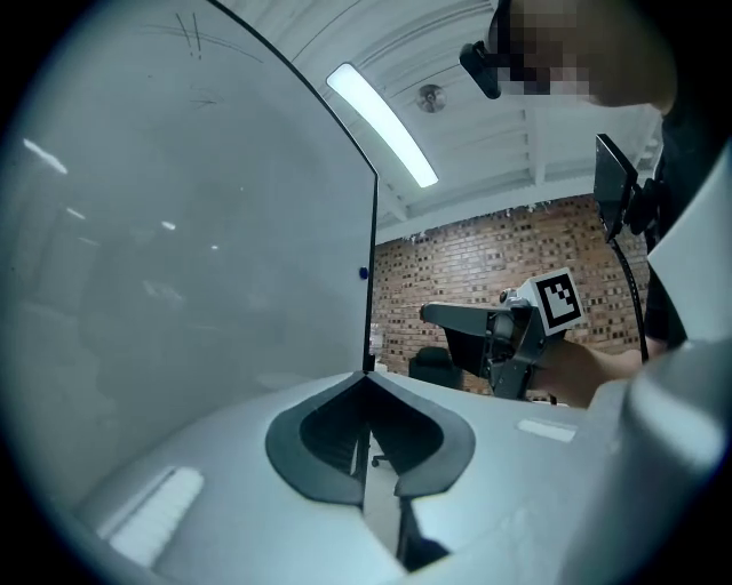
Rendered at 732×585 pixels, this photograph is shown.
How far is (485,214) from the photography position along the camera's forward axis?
5.224ft

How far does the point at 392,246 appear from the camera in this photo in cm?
232.3

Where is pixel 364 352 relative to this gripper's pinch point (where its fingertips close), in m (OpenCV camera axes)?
(-0.011, 0.096, 0.276)

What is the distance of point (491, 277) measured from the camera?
145.9 cm

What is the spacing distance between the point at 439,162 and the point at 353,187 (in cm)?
177.4

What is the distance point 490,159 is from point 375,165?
1.245 m

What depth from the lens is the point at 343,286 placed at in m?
0.342

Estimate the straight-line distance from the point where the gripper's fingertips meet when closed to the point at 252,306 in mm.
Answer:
162

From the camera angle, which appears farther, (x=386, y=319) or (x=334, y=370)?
(x=386, y=319)

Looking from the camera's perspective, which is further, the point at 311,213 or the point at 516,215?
the point at 516,215

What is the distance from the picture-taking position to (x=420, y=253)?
6.642ft

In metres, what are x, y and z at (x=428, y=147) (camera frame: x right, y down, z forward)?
(0.620, -1.390, 1.377)

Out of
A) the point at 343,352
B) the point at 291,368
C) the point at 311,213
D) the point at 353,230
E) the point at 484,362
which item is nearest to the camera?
the point at 484,362

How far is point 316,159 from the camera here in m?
0.283

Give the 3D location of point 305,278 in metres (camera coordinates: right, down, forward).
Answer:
(-0.092, -0.015, 0.259)

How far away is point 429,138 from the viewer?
127.8cm

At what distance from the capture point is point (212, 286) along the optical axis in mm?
144

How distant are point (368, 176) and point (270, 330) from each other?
0.503 m

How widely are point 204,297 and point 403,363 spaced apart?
1.976m

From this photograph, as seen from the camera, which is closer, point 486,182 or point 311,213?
point 311,213

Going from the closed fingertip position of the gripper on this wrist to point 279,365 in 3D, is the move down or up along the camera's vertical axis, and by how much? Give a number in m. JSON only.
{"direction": "down", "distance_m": 0.049}

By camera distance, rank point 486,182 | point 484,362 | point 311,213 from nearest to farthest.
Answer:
point 484,362 < point 311,213 < point 486,182

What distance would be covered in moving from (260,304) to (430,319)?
208 mm

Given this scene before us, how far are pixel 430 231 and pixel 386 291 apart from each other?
946 millimetres

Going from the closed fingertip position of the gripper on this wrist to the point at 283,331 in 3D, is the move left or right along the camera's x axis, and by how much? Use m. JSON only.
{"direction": "left", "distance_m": 0.119}

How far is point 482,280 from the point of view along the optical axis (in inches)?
59.43

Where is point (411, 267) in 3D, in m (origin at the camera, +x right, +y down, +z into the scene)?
(0.557, -0.248, 2.062)
